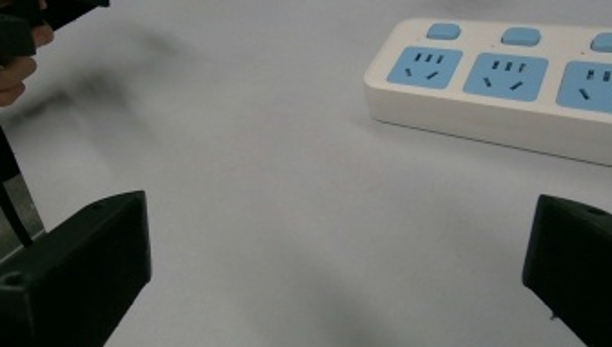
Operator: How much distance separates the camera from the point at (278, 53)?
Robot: Somewhere near 0.327 meters.
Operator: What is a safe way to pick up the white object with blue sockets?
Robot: Grip its sides, avoiding the sockets
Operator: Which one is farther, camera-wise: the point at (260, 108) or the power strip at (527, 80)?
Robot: The point at (260, 108) is deeper.
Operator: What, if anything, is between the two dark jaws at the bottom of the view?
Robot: Nothing, the gripper is empty.
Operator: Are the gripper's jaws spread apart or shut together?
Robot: Spread apart
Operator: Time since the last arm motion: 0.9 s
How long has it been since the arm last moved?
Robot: It has been 0.9 s since the last arm motion.
